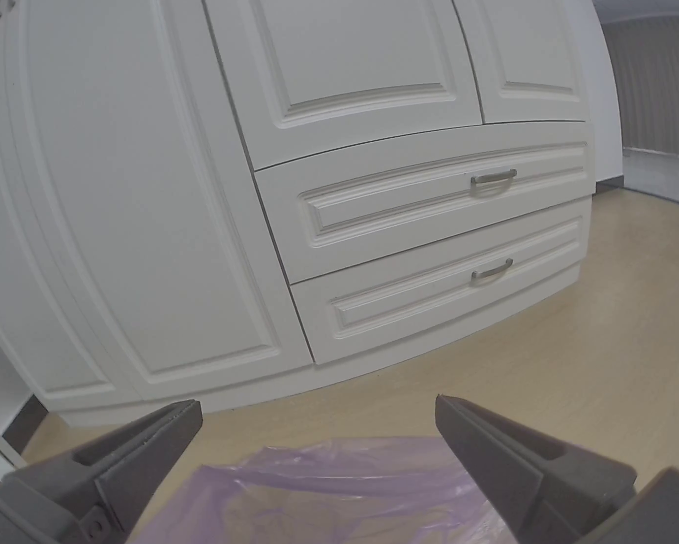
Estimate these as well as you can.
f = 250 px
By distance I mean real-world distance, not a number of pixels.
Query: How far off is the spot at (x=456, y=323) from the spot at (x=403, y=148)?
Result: around 38.1cm
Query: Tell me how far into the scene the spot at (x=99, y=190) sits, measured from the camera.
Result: around 28.0cm
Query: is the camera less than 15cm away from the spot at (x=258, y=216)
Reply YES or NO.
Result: NO
